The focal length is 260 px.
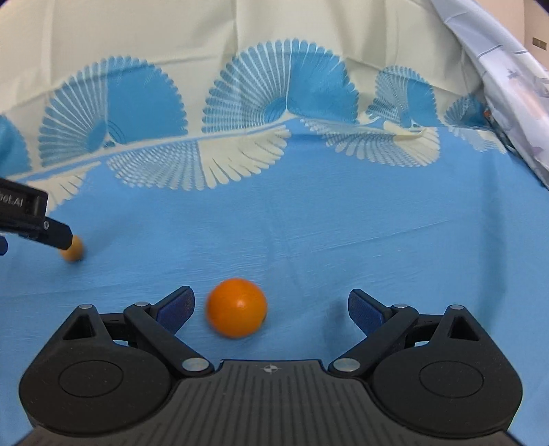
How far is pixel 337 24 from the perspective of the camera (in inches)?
12.58

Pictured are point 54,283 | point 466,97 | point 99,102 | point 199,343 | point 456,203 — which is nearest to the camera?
point 199,343

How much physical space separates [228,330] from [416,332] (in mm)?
99

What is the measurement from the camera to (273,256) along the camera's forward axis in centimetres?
19.7

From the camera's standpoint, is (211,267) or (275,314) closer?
(275,314)

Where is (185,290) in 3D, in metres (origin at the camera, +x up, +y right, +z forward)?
(-0.029, -0.043, 0.119)

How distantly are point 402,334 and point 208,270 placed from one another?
0.15 metres

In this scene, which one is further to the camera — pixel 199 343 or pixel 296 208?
pixel 296 208

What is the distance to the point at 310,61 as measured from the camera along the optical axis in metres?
0.34

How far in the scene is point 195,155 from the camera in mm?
310

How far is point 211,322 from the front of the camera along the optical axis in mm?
143

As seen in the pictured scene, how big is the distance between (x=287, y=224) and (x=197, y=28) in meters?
0.33

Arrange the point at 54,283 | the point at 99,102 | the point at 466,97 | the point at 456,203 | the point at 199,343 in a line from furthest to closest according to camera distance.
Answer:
the point at 466,97 → the point at 99,102 → the point at 456,203 → the point at 54,283 → the point at 199,343

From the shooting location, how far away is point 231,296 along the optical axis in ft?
0.47

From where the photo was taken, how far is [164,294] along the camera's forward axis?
16.9 cm

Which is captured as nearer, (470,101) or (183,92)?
(183,92)

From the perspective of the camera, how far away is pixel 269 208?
24.0 centimetres

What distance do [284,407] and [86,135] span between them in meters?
0.44

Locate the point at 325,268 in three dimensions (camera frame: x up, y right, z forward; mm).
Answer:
(-28, 39, 188)

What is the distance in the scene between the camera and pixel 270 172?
286 millimetres

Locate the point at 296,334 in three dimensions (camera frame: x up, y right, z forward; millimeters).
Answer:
(-64, 15, 149)

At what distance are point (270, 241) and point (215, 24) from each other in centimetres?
34.8

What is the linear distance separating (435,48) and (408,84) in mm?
161
